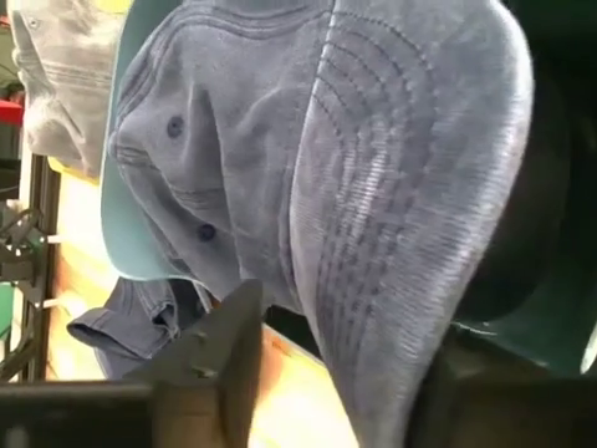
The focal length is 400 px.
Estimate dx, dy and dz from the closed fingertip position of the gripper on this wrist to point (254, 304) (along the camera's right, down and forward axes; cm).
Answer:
(-1.5, -0.1, -2.3)

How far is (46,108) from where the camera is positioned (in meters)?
0.35

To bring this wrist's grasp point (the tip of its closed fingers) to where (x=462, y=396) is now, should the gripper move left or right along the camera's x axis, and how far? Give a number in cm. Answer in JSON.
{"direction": "right", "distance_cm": 1.8}

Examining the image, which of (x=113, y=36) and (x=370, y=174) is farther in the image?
(x=113, y=36)

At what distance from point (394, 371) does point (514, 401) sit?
3.3 cm

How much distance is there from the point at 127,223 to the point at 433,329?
23.3 centimetres

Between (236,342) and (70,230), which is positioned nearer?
(236,342)

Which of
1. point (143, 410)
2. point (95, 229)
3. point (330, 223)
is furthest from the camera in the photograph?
point (95, 229)

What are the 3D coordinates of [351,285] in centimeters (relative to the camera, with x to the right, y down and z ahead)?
(1.1, 1.3, 8.3)

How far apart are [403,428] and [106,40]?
37.6 centimetres

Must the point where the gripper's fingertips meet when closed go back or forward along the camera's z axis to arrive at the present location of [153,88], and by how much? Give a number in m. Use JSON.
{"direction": "forward", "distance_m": 0.059}

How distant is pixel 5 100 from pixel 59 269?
3.27m

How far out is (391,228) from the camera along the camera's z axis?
0.08 meters

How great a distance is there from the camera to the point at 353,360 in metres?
0.08

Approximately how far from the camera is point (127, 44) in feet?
0.84

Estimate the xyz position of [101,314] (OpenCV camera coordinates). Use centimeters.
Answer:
(-20.1, 9.2, 39.9)

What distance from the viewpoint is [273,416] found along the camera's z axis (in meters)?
0.34

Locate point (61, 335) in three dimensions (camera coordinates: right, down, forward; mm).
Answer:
(-377, 177, 618)

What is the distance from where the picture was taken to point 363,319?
0.267ft

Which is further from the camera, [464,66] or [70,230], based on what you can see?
[70,230]

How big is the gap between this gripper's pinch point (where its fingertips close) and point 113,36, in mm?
342

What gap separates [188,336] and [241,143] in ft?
0.23

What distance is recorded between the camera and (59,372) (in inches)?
24.69

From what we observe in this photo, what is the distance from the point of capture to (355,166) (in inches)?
3.32

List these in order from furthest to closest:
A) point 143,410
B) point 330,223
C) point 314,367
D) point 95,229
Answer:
1. point 95,229
2. point 314,367
3. point 330,223
4. point 143,410

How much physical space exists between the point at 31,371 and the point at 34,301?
0.12 metres

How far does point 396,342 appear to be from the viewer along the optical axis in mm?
79
